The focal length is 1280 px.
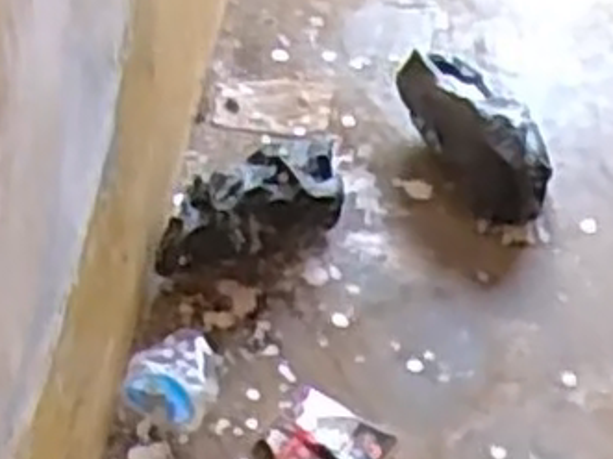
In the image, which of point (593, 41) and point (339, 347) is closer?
point (339, 347)

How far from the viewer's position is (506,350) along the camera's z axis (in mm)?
1142

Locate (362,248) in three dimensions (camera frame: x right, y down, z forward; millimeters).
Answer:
(52, 18, 1213)

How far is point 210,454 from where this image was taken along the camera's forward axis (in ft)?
3.44

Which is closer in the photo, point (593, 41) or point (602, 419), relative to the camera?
point (602, 419)

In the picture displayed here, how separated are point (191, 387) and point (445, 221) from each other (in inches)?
13.48

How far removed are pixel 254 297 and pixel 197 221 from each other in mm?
106

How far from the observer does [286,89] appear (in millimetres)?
1371

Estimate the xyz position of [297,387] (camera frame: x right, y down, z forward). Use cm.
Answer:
(-0.8, 13.5, 109.3)

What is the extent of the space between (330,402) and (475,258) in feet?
0.75

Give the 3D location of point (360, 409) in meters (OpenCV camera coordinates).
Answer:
(0.045, 0.152, 1.077)

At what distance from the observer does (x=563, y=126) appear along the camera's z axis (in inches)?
53.51

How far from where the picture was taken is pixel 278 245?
118.1 centimetres

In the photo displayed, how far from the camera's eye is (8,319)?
69.2 centimetres

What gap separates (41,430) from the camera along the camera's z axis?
0.81 meters

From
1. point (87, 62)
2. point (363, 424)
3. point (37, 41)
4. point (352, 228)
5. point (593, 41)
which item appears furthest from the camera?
point (593, 41)

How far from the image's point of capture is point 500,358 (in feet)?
3.73

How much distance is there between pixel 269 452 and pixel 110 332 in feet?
0.56

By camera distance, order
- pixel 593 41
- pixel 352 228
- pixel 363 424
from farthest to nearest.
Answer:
pixel 593 41 → pixel 352 228 → pixel 363 424

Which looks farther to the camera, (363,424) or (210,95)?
(210,95)

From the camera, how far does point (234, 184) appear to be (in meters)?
1.11

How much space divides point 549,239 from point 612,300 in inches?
3.72

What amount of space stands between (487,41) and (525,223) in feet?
0.93
